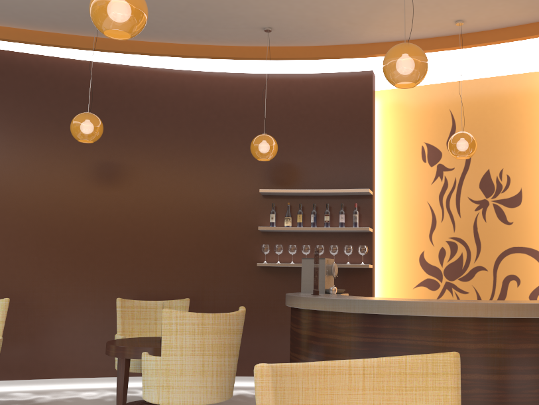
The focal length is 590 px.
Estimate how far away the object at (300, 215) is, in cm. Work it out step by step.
Endpoints: (300, 203), (299, 227)
Actual size ≈ 28.5 cm
Apparent size = √((300 − 299)² + (227 − 203)²) = 24 px
Depth = focal length × actual size ÷ apparent size = 590 × 28.5 ÷ 24 = 700.6 cm
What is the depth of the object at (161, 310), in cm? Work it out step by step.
Endpoints: (163, 301), (161, 335)
Actual size ≈ 30.7 cm
Apparent size = √((163 − 161)² + (335 − 301)²) = 34 px
Depth = focal length × actual size ÷ apparent size = 590 × 30.7 ÷ 34 = 532.7 cm
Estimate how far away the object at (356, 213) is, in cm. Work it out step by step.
Endpoints: (356, 203), (355, 227)
Actual size ≈ 28.7 cm
Apparent size = √((356 − 355)² + (227 − 203)²) = 24 px
Depth = focal length × actual size ÷ apparent size = 590 × 28.7 ÷ 24 = 705.5 cm
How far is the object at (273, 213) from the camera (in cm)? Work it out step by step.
Endpoints: (272, 203), (272, 227)
Actual size ≈ 28.2 cm
Apparent size = 227 − 203 = 24 px
Depth = focal length × actual size ÷ apparent size = 590 × 28.2 ÷ 24 = 693.2 cm
